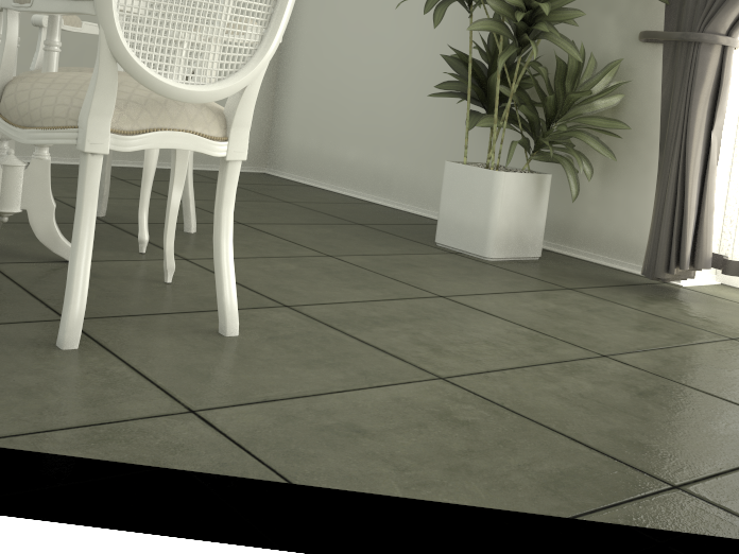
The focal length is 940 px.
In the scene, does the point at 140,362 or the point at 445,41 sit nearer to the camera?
the point at 140,362

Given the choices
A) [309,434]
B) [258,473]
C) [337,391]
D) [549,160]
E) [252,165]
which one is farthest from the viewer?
[252,165]

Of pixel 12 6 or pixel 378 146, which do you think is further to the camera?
pixel 378 146

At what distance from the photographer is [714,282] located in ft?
12.6

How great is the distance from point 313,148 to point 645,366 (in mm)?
3429

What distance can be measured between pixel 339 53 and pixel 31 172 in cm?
297

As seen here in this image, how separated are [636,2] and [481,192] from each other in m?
1.04

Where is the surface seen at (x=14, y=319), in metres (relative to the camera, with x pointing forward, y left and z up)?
(2.13, 0.80, -0.10)

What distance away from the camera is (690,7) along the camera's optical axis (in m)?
3.32

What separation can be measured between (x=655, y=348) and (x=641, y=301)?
66cm

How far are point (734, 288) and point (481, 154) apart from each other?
1309mm

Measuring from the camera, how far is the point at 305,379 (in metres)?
1.99

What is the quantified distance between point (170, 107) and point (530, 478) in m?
1.07

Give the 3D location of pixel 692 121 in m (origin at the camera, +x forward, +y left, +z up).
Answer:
(3.26, -1.13, 0.54)

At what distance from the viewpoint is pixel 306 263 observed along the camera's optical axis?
10.5 feet

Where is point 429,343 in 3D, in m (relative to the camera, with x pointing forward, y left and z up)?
(2.39, -0.15, -0.16)

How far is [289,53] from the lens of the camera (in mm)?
5727

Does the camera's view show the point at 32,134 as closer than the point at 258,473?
No

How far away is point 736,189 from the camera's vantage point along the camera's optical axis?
3.41 meters

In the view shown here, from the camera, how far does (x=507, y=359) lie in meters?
2.34

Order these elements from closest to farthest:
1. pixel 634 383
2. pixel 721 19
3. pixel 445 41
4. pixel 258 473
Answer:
pixel 258 473 → pixel 634 383 → pixel 721 19 → pixel 445 41

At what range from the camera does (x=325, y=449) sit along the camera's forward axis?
64.6 inches

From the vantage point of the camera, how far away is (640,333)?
2.80 meters
